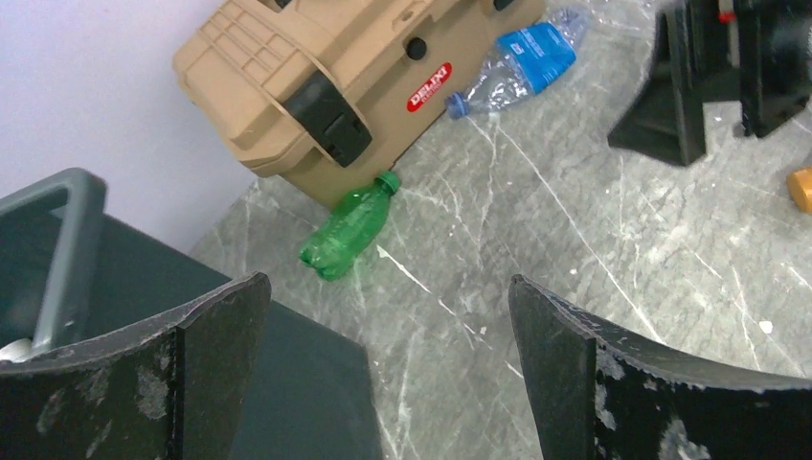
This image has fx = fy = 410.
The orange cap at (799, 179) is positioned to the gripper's right.
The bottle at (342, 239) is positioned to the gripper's left.
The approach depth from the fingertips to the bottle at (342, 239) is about 232 millimetres.
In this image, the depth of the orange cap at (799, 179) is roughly 352 millimetres.
